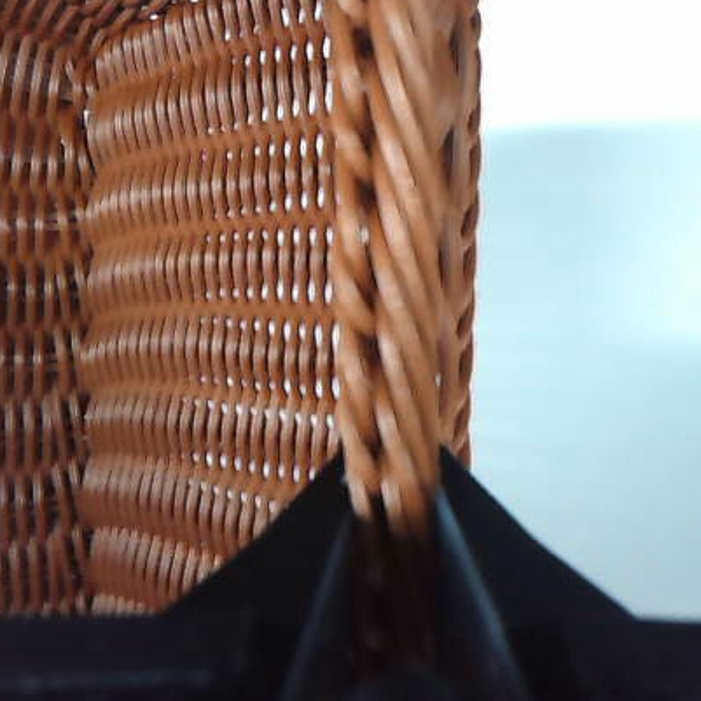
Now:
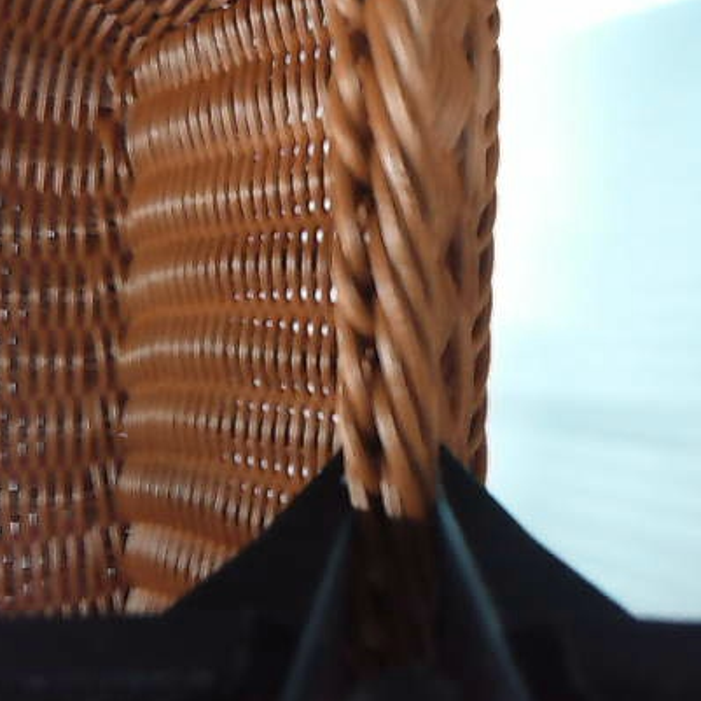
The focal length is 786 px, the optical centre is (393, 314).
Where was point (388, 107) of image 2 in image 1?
moved
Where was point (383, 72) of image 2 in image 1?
moved
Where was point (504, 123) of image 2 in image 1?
hidden
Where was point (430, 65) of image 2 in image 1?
moved
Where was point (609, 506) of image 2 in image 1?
hidden
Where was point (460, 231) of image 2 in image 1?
moved
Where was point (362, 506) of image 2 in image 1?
moved
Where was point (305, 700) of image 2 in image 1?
on the gripper
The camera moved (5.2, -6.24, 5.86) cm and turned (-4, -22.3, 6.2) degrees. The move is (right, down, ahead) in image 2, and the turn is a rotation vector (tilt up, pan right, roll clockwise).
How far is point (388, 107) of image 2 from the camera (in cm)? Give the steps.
Match in image 1: it moved, so can't triangulate
Depth ~ 10.6 cm
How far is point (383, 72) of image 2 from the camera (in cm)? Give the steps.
Match in image 1: it moved, so can't triangulate
Depth ~ 10.6 cm
